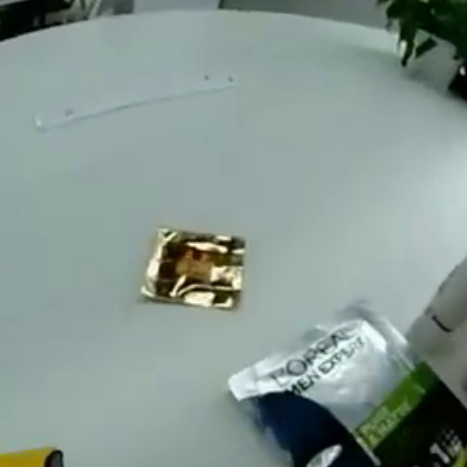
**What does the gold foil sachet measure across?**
Best guess: 6.5 cm.

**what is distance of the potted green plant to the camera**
Somewhere near 58.7 cm.

